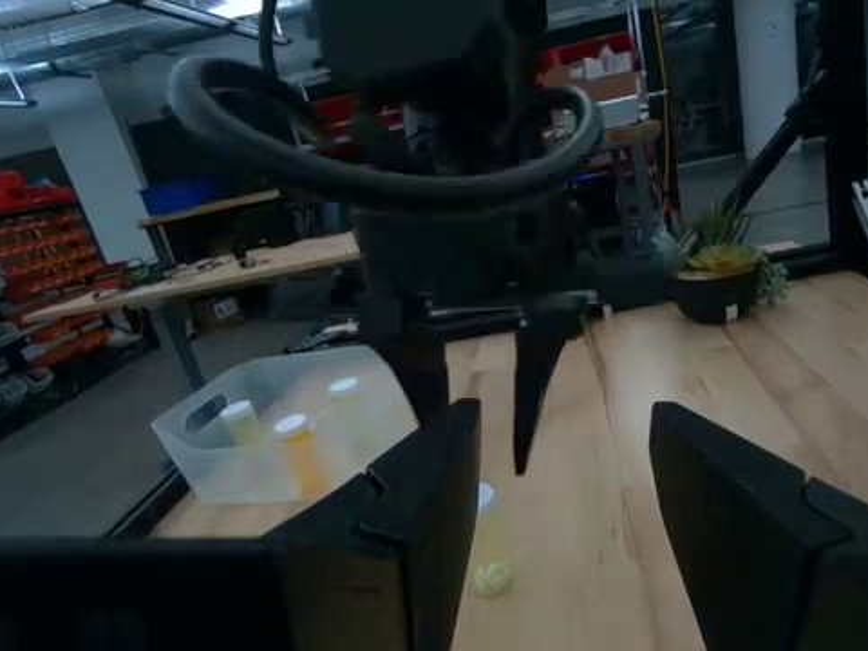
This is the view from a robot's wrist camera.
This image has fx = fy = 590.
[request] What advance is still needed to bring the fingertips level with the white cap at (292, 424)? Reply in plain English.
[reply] Looking down the gripper's axis, the fingertips are behind the white cap at (292, 424) by 0.316 meters.
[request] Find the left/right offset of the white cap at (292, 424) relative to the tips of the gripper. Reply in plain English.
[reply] The left-right offset of the white cap at (292, 424) with respect to the end effector is 0.196 meters left.
